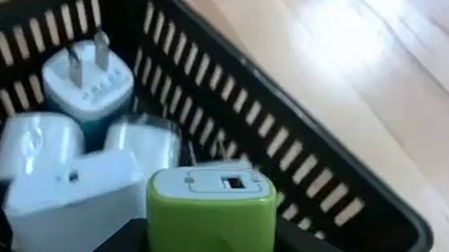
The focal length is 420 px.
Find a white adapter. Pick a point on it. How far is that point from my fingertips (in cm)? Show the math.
Where the fingertips would meet: at (217, 243), depth ≈ 10.9 cm
White adapter: at (85, 73), depth ≈ 15.8 cm
Forward = object depth - fingertip depth = 15.8 - 10.9 = 4.9 cm
Right of the fingertips ≈ -4.5 cm
Down from the fingertips ≈ -5.7 cm
Straight-line distance = √(forward² + right² + down²) = √(4.9² + (-4.5)² + (-5.7)²) = 8.8 cm
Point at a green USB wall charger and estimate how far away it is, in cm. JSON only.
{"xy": [210, 203], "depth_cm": 8.6}
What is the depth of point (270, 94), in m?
0.143
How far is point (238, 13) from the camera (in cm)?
24.4
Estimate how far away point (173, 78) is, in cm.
17.6
